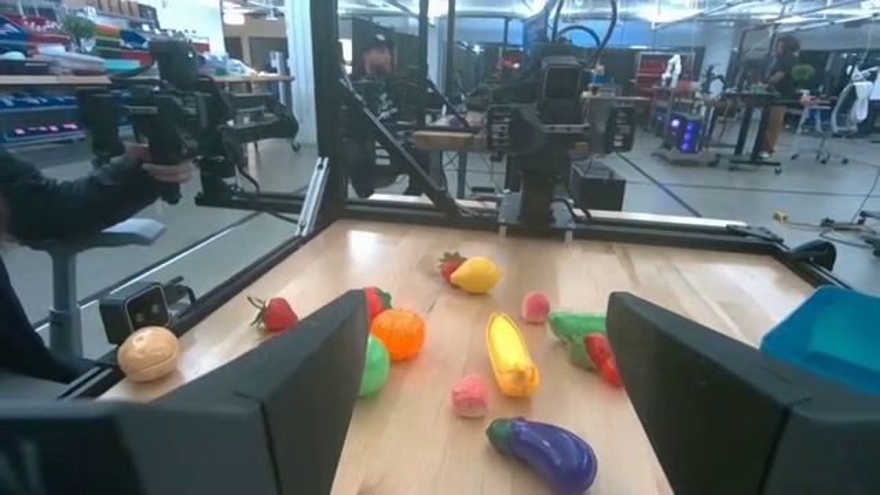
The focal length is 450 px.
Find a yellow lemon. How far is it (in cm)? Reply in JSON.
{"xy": [477, 274], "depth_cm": 53.2}
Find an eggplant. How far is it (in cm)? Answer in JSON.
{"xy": [545, 446], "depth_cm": 28.8}
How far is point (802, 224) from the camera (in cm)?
330.5
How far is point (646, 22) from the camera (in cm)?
457.1
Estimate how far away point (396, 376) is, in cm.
39.2
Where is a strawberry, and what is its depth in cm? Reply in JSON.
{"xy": [277, 316], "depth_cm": 44.7}
